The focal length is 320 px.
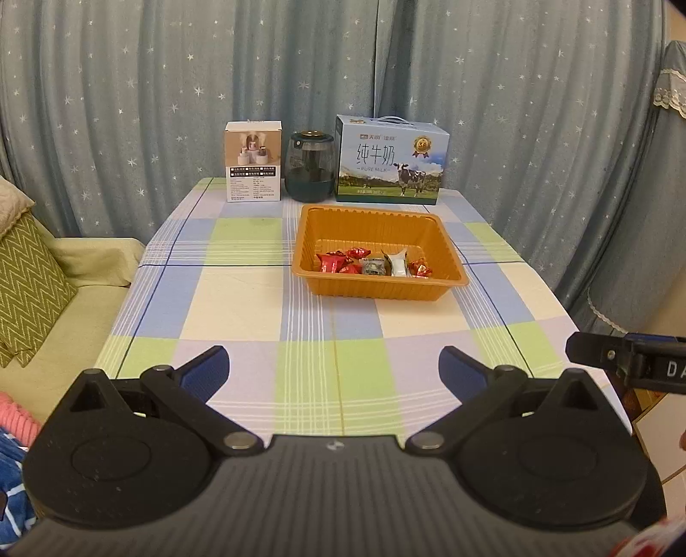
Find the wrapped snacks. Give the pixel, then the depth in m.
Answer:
(374, 265), 0.553 m

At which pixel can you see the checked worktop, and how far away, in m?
[240, 300], 0.491 m

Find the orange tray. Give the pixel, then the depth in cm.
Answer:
(446,240), 55.7 cm

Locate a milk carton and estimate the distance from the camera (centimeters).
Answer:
(391, 165), 75.6 centimeters

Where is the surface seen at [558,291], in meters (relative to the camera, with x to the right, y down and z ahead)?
(1.177, 0.109, 1.375)

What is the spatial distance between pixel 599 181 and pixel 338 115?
108.9 cm

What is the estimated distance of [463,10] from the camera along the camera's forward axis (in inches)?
25.94

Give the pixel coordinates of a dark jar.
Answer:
(311, 172)

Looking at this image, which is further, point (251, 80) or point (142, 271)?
point (251, 80)

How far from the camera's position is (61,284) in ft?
2.637

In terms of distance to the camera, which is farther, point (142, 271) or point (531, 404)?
point (142, 271)

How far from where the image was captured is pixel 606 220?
107.7 cm

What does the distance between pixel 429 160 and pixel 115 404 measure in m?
0.818

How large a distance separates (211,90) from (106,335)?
78.9cm

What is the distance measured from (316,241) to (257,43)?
1.988 feet

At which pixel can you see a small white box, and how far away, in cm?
(253,162), 70.8 cm

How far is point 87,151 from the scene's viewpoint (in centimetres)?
81.5

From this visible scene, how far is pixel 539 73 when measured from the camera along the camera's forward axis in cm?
79.0

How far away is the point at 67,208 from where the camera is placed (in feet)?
2.977

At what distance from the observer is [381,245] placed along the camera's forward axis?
0.638 m

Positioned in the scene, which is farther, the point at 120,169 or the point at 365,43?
the point at 120,169

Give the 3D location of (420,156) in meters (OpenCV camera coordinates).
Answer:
(0.217, -0.288, 0.748)

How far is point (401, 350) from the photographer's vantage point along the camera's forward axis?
17.17 inches
